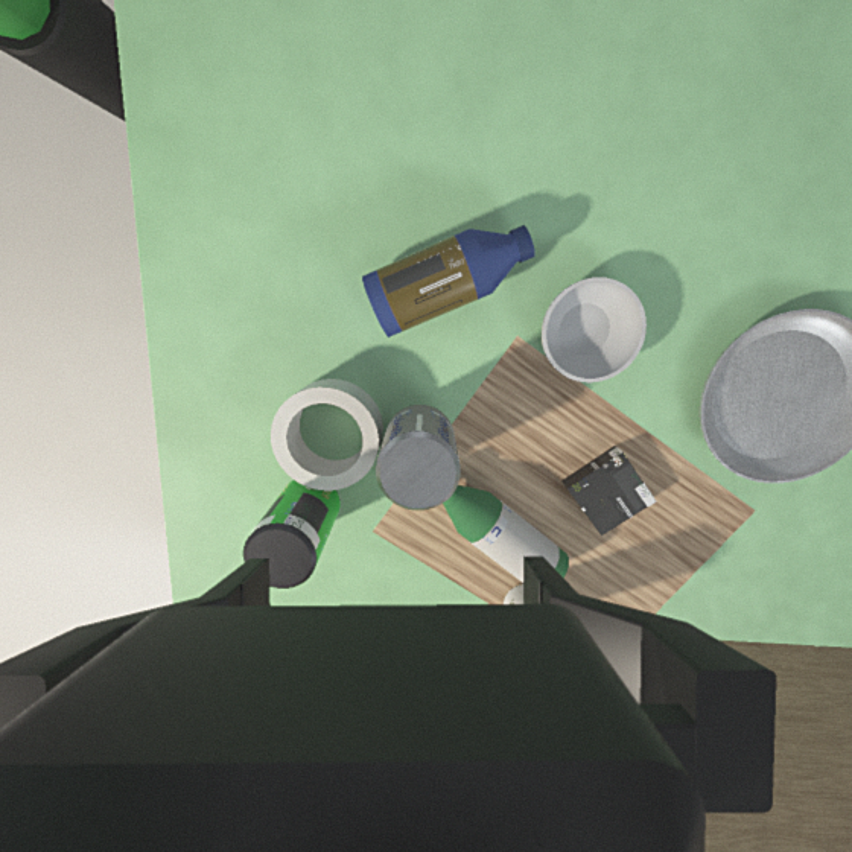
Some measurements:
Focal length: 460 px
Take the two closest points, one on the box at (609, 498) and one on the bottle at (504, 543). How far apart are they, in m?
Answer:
0.042 m.
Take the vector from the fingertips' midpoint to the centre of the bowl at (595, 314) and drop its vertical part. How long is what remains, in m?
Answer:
0.178 m.
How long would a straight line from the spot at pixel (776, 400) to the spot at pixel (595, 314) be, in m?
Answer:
0.217 m.
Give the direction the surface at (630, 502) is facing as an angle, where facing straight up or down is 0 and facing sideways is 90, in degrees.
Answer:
0°.
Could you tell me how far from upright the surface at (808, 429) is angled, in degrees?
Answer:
90°.
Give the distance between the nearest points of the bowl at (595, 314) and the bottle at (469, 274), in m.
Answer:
0.042 m.
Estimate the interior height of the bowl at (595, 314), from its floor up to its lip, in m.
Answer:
0.029 m.
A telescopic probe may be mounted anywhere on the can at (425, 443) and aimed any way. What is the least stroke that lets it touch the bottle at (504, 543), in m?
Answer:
0.007 m.
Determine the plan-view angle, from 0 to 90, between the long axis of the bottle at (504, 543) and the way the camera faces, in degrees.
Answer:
52°.
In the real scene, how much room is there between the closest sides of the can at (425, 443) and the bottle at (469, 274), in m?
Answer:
0.076 m.
